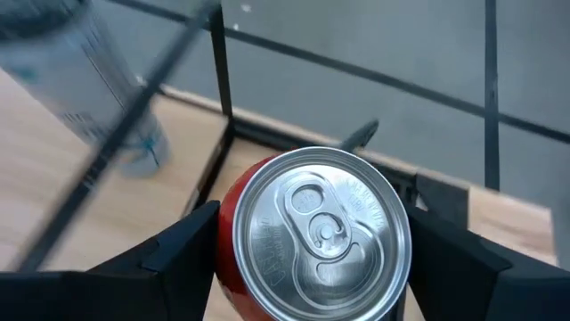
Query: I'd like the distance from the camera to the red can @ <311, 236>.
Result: 0.08 metres
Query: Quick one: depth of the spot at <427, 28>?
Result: 1.79 metres
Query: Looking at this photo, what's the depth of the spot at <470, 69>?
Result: 1.67 metres
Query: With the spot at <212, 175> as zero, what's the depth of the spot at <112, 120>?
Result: -0.13 metres
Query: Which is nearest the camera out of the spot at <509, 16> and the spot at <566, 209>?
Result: The spot at <566, 209>
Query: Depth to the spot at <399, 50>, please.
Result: 1.68 metres
